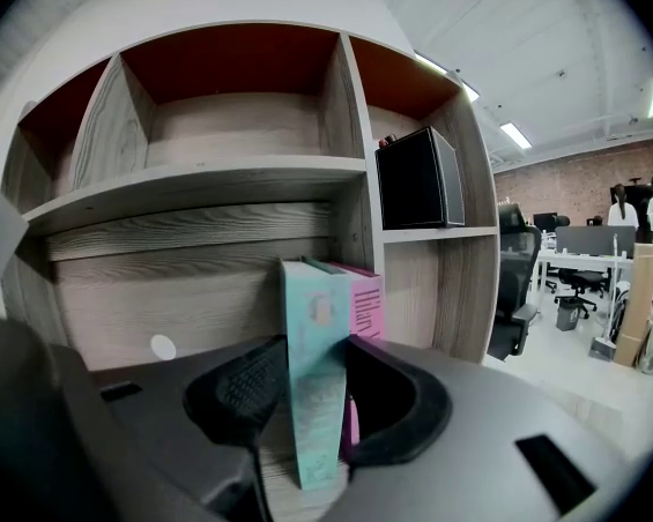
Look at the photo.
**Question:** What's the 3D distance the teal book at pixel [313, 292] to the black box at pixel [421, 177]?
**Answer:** about 18.0 cm

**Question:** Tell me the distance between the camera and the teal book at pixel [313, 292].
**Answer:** about 9.5 cm

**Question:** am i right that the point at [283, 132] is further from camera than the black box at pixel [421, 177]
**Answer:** yep

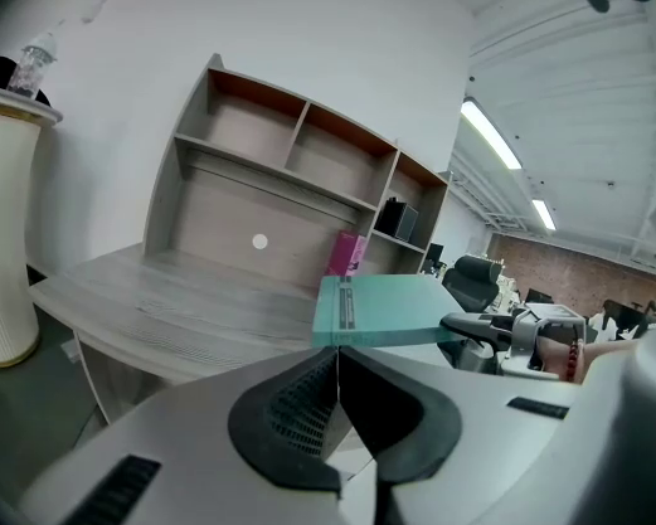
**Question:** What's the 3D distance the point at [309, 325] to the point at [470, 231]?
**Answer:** about 522.8 cm

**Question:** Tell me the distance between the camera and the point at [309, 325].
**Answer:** about 44.3 cm

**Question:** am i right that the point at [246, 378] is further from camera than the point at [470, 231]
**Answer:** nope

